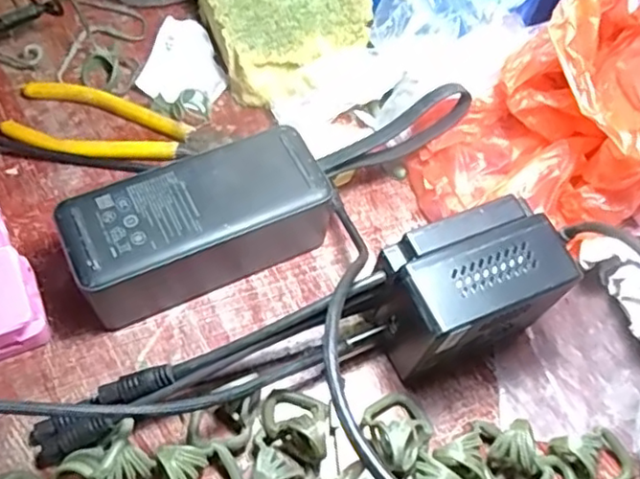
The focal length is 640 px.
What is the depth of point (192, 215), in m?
0.31
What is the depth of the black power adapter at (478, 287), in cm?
31.1
